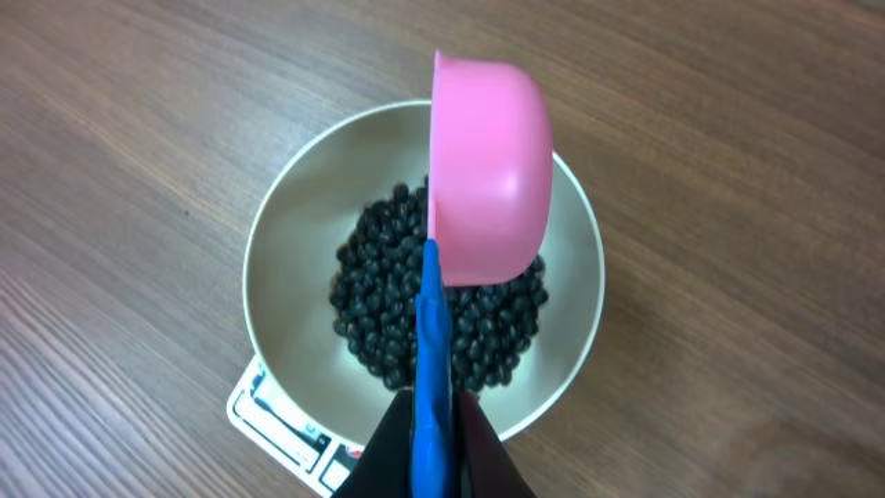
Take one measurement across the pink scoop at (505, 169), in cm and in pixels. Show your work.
Actual size ≈ 3.6 cm
Opposite edges: (430, 168), (551, 171)
Size in the image = √((551 - 430)² + (171 - 168)²) = 121 px
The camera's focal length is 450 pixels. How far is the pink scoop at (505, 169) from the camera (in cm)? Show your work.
Depth = focal length × actual size / size in the image = 450 × 3.6 / 121 = 13.4 cm
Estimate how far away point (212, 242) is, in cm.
33.4
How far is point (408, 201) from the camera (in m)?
0.271
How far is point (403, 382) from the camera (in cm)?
24.5
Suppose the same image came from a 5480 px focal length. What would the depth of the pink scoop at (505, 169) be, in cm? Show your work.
Depth = focal length × actual size / size in the image = 5480 × 3.6 / 121 = 163.0 cm
